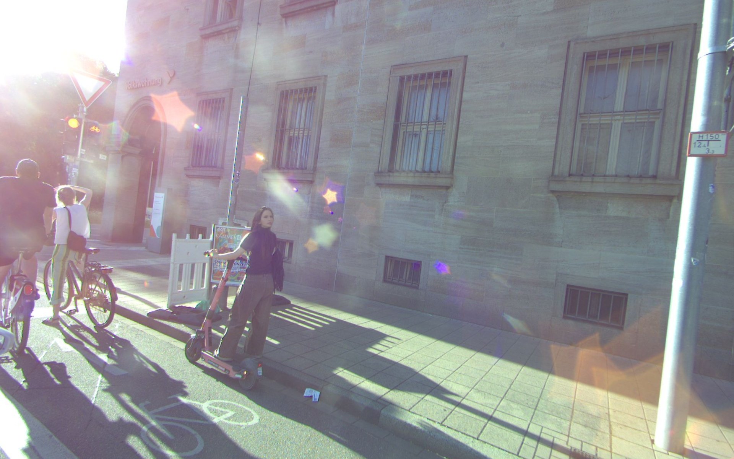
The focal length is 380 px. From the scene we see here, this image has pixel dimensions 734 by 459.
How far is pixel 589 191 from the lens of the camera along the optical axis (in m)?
5.88

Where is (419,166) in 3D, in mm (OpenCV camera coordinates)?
(1055, -1451, 7789)

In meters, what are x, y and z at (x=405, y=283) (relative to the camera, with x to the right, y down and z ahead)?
(0.73, 0.84, 7.56)

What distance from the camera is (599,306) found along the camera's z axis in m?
5.91

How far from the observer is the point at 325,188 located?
28.5ft

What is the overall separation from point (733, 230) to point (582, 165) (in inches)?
82.9

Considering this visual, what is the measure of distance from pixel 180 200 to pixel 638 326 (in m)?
11.7

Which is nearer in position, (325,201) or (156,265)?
(325,201)

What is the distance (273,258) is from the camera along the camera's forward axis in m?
4.06

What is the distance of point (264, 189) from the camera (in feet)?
31.8

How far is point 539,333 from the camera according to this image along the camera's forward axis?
20.3 feet

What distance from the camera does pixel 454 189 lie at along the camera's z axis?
23.3 ft

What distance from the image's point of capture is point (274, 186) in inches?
375

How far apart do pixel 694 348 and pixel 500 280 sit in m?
3.55

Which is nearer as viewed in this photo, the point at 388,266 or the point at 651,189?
the point at 651,189

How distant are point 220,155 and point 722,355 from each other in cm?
1113

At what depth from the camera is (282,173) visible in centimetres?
924

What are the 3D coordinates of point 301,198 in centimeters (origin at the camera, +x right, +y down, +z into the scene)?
(-162, -95, 904)

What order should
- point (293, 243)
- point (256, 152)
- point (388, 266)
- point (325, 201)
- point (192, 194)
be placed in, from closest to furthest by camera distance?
point (388, 266) < point (325, 201) < point (293, 243) < point (256, 152) < point (192, 194)

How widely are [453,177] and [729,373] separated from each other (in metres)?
4.73

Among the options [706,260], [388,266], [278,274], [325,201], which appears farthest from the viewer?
[325,201]

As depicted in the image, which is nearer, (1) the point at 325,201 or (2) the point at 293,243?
(1) the point at 325,201

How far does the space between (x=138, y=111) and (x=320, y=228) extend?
30.5 feet
